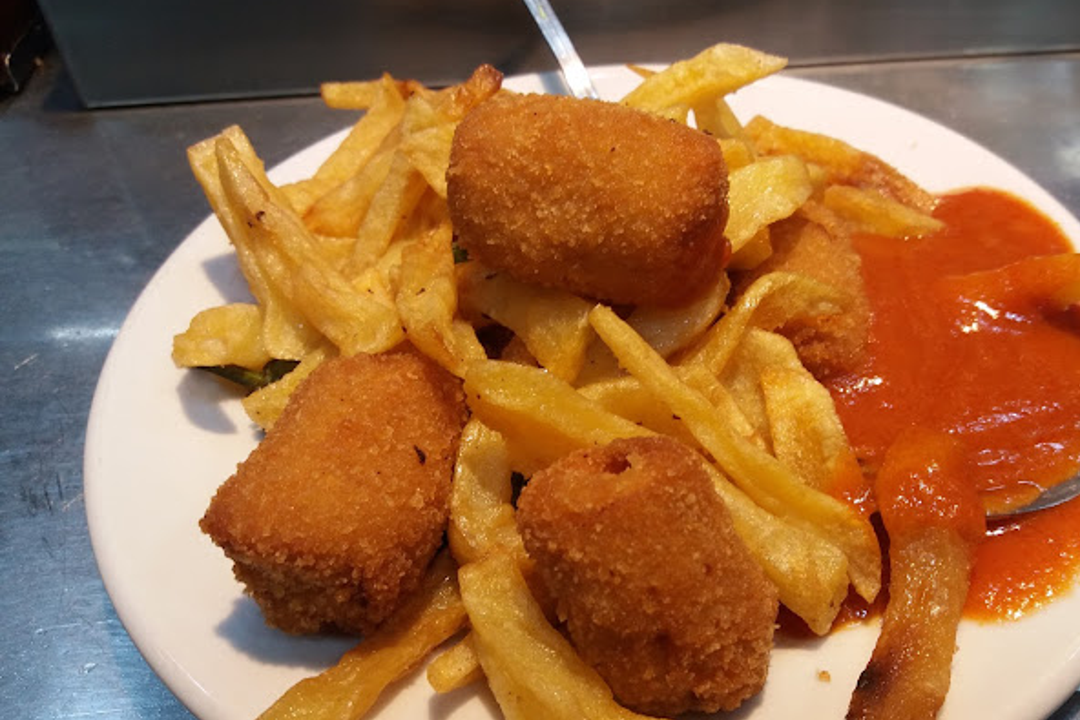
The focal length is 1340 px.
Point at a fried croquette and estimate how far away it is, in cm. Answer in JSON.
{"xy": [652, 575], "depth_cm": 24.8}
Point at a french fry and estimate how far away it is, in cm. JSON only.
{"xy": [745, 456], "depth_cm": 27.8}
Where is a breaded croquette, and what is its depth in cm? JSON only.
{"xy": [590, 197], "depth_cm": 29.0}
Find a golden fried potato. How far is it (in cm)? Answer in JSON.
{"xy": [555, 689], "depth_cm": 25.0}
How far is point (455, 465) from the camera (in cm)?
28.9
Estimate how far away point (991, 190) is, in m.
0.379
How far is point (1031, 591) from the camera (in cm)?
27.5
